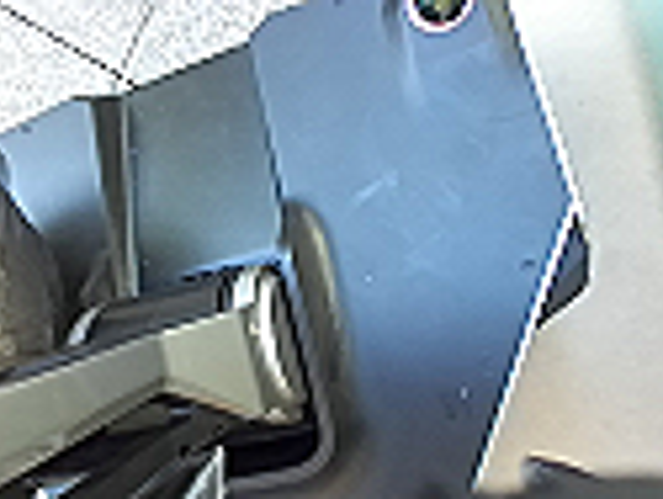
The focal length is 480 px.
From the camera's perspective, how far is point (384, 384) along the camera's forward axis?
39.3 cm

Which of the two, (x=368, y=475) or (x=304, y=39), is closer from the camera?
(x=368, y=475)

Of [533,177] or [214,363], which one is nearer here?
[214,363]

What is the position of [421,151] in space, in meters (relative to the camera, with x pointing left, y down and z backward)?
(-0.076, -0.084, -0.413)

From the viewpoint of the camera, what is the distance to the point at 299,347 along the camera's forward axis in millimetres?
377

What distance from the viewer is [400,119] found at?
1.379 ft

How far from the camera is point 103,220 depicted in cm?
51.3

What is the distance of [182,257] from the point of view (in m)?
0.50

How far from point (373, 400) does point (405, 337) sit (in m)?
0.06

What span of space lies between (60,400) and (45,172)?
43.2 cm

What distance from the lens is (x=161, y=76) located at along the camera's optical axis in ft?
1.82

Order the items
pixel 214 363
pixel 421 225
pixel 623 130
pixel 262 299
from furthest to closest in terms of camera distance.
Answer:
pixel 623 130 > pixel 421 225 > pixel 262 299 > pixel 214 363

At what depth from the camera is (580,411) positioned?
639 mm

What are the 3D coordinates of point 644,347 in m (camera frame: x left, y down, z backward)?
(-0.394, 0.124, -0.624)

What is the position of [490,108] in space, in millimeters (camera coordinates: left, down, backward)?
(-131, -116, -402)

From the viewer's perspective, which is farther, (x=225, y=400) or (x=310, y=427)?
(x=310, y=427)

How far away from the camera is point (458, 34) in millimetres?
412

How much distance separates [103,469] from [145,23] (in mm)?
767

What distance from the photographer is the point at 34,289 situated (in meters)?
0.34

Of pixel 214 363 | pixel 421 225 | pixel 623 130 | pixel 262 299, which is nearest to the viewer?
pixel 214 363

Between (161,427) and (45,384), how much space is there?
103 millimetres

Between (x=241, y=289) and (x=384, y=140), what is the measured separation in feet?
0.60

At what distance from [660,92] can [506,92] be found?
34.6 cm
